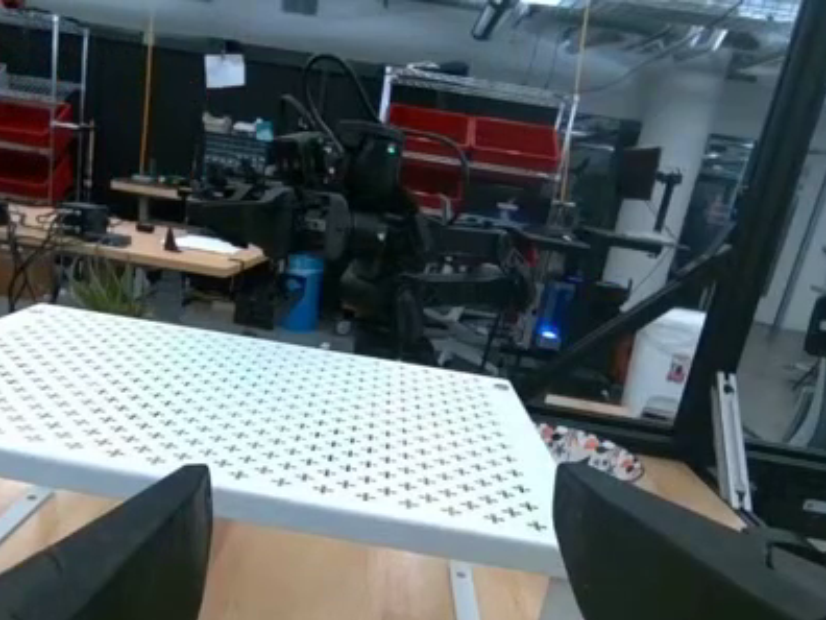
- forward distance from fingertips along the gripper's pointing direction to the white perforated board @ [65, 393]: 18.6 centimetres
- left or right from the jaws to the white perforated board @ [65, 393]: left
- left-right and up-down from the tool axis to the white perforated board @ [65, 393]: 12.9 centimetres to the left, 5.2 centimetres down
